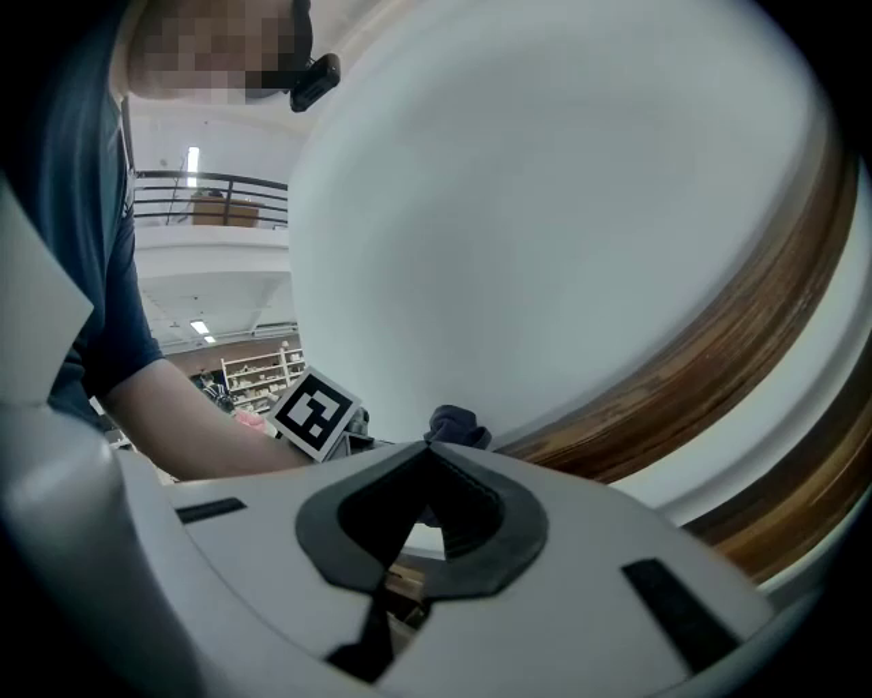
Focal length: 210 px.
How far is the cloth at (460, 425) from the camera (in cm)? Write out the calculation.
Physical size ≈ 7.1 cm
Edges: (429, 421), (487, 430)
Apparent size = √((487 − 429)² + (430 − 421)²) = 59 px
Distance from the camera = focal length × physical size ÷ apparent size = 210 × 7.1 ÷ 59 = 25.3 cm
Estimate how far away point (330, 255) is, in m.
0.43
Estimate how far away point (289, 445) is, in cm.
15.7
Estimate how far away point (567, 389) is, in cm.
20.0
